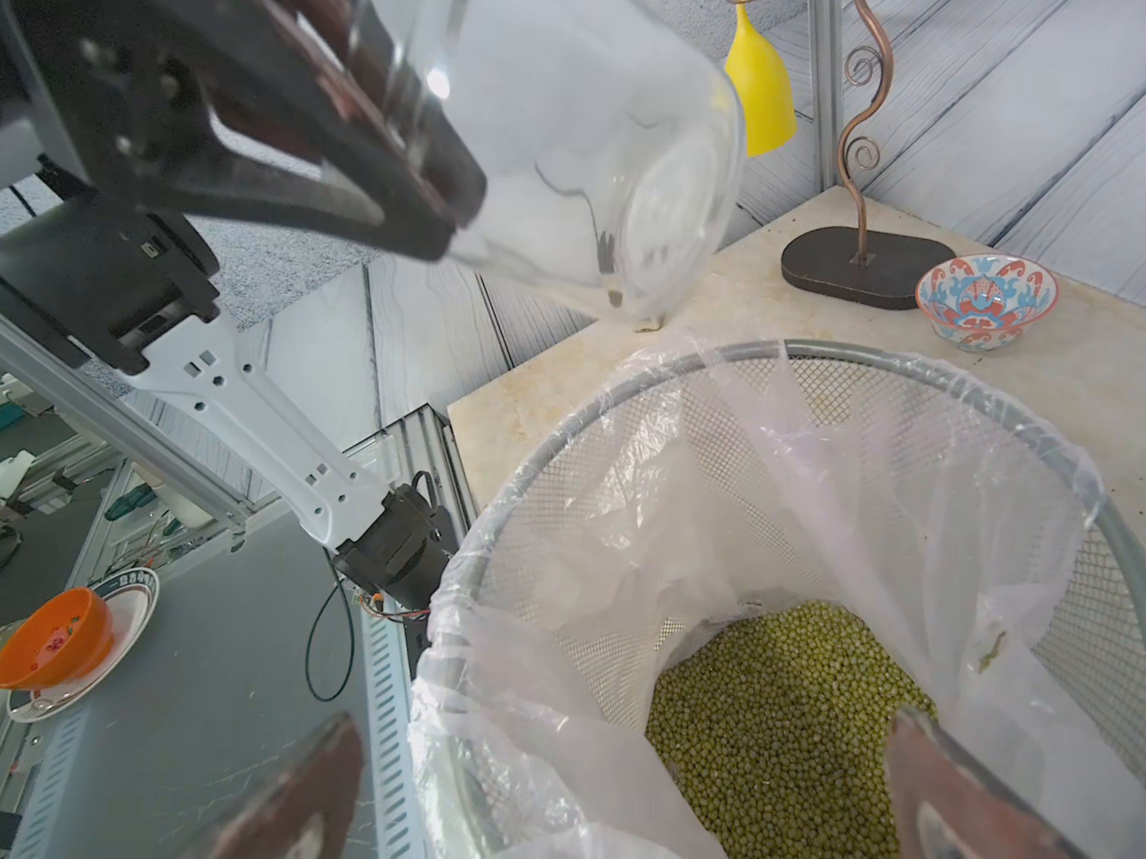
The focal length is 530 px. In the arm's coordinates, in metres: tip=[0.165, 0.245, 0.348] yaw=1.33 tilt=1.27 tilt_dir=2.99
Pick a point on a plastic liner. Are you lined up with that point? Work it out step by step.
Plastic liner: at (899, 488)
Going straight down, the gripper lands: below the picture
Offset right in the picture ≈ 0.097 m
Offset up in the picture ≈ 0.126 m
Picture right, in the arm's axes = (cos(yaw), sin(yaw)) = (cos(1.33), sin(1.33)) = (0.238, 0.971)
Picture up, in the arm's axes = (-sin(yaw), cos(yaw)) = (-0.971, 0.238)
Move = offset right × picture right + offset up × picture up = 0.097 × (0.238, 0.971) + 0.126 × (-0.971, 0.238) = (-0.099, 0.124) m
New position = tip + move = (0.165, 0.245) + (-0.099, 0.124) = (0.066, 0.369) m
Length of the move = √((-0.099)² + 0.124²) = 0.159 m
Lined up (within 0.02 m)? 0.159 ≥ 0.02, so no
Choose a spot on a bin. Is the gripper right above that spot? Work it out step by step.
Bin: at (1143, 574)
Going straight down, the gripper lands: below the picture
Offset right in the picture ≈ 0.133 m
Offset up in the picture ≈ 0.048 m
Picture right, in the arm's axes = (cos(yaw), sin(yaw)) = (cos(1.33), sin(1.33)) = (0.238, 0.971)
Picture up, in the arm's axes = (-sin(yaw), cos(yaw)) = (-0.971, 0.238)
Move = offset right × picture right + offset up × picture up = 0.133 × (0.238, 0.971) + 0.048 × (-0.971, 0.238) = (-0.015, 0.141) m
New position = tip + move = (0.165, 0.245) + (-0.015, 0.141) = (0.150, 0.386) m
Length of the move = √((-0.015)² + 0.141²) = 0.142 m
Lined up (within 0.02 m)? 0.142 ≥ 0.02, so no
